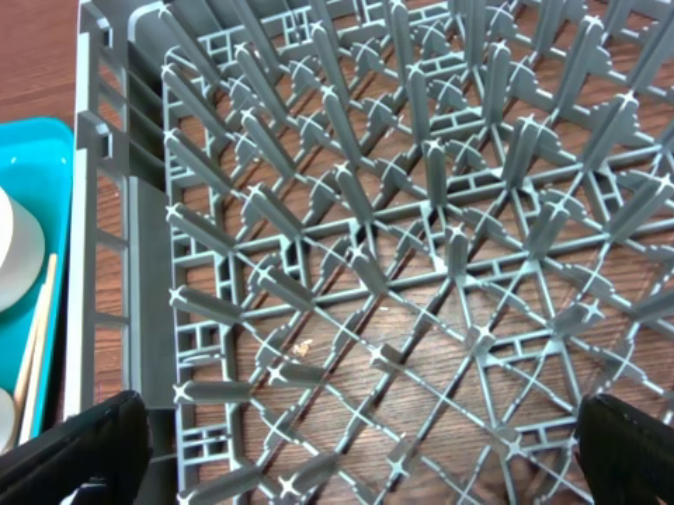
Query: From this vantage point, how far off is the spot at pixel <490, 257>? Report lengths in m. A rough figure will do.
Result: Maybe 0.31 m.
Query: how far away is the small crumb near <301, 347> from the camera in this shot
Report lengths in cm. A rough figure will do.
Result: About 32 cm.
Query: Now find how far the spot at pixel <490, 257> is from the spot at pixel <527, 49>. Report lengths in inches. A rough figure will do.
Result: About 7 in, straight-line.
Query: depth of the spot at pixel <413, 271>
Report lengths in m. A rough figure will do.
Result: Maybe 0.32 m.
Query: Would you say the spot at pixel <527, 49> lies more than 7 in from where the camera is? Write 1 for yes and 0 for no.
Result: 1
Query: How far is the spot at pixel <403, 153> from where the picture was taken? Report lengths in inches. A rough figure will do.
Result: Roughly 13 in from the viewpoint.
